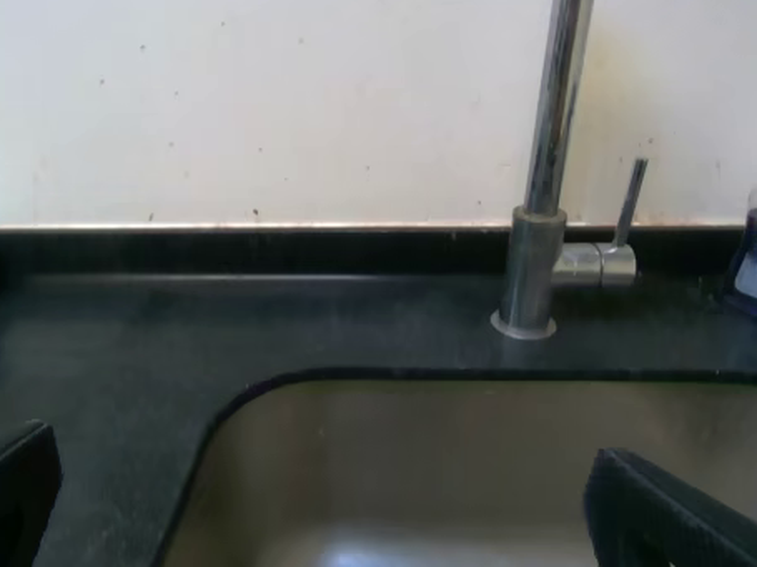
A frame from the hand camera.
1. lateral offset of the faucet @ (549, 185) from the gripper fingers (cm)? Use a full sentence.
I need to move sideways to line up with the faucet @ (549, 185), and the move is 15.8cm right.
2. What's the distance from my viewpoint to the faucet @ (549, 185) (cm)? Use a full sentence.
The distance between the lens and the faucet @ (549, 185) is 39.0cm.
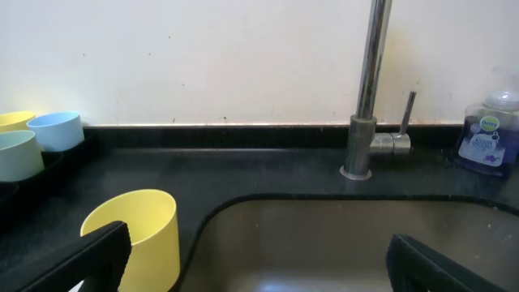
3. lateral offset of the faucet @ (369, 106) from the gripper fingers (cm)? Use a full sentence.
I need to move sideways to line up with the faucet @ (369, 106), and the move is 15.8cm right.
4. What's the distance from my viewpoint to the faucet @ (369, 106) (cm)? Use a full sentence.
The distance between the lens and the faucet @ (369, 106) is 39.1cm.
